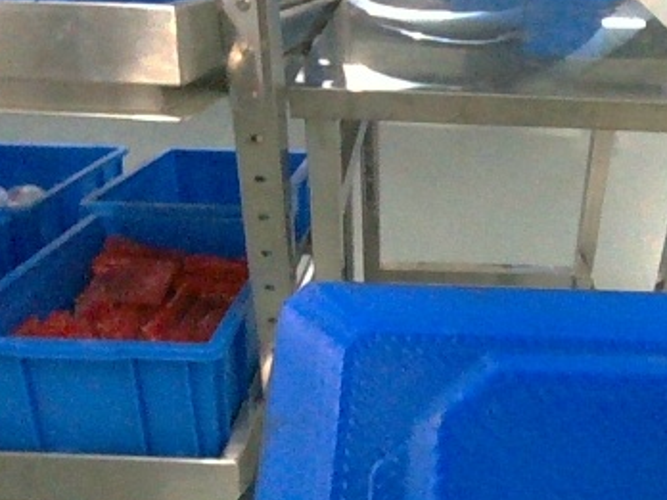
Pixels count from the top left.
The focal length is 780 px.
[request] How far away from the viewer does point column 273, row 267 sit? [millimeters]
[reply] roughly 986mm
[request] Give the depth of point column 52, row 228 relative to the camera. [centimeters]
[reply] roughly 154.6cm
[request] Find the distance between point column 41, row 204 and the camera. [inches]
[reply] roughly 59.2in
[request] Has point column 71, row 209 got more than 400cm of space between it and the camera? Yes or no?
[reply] no
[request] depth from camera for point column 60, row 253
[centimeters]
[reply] roughly 128.5cm
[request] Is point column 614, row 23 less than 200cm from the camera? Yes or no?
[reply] yes
